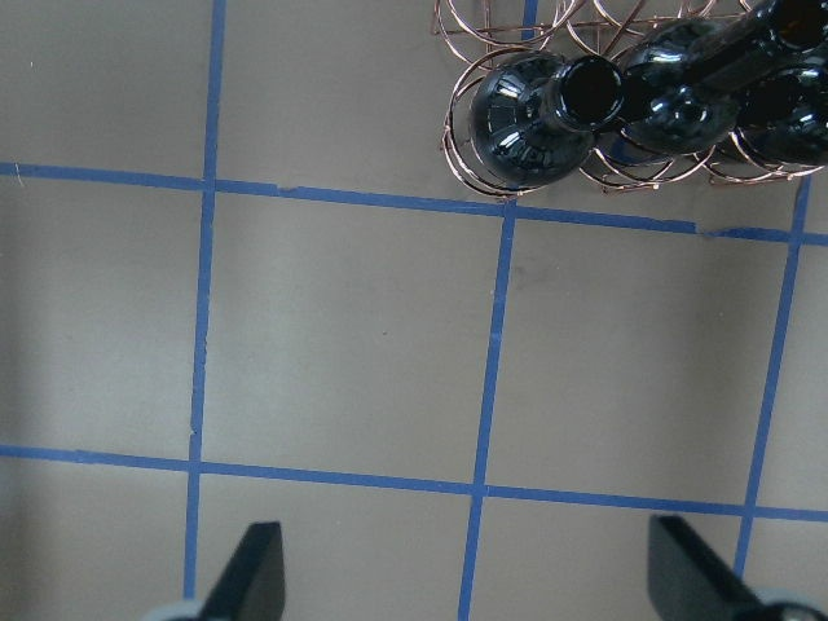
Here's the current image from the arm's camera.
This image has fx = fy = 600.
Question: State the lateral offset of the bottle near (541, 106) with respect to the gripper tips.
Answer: 40 mm right

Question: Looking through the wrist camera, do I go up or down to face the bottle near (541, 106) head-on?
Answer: up

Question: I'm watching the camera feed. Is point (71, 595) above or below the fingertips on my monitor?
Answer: below

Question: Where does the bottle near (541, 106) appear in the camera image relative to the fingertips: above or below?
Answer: above

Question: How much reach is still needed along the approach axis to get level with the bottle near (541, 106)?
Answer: 106 mm

